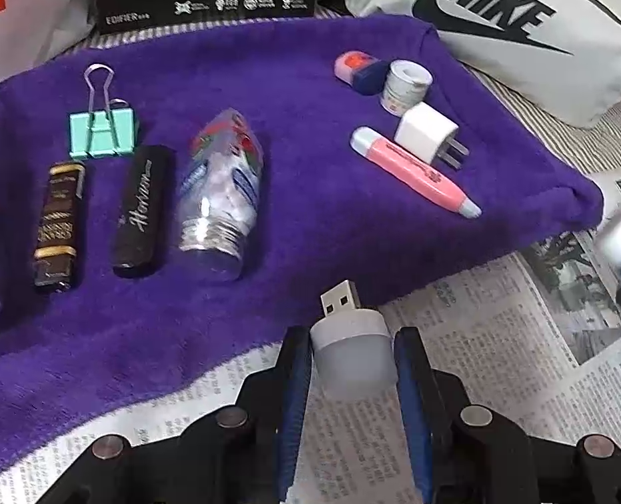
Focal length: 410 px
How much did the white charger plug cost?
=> Can't tell from the photo.
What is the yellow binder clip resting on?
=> The binder clip is mint green rather than yellow, and it rests on the purple cloth.
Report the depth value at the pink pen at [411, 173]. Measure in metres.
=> 0.230 meters.
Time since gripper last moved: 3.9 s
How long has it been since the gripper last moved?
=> The gripper last moved 3.9 seconds ago.
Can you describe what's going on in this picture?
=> A black gripper with blue inner pads is around a small white USB light above some newspaper. Behind it, a purple cloth holds a binder clip, two dark stick-like items, a clear bottle, a pink pen-like item, a charger plug and a few other small things. A white bag with a Nike logo sits at the top right.
